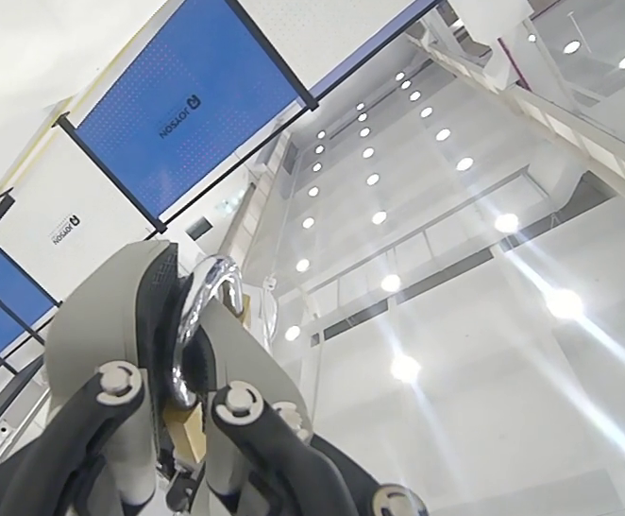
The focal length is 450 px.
sensor-to-spot at pixel (358, 264) distance ... 20.4 feet
which nearer the spot at pixel (444, 364) vs the spot at pixel (96, 374) ... the spot at pixel (96, 374)
the spot at pixel (157, 178) range from camera ... 11.9 feet
the spot at pixel (410, 50) depth (from camera) ... 22.4 feet
the spot at pixel (448, 261) z-depth ... 18.6 feet
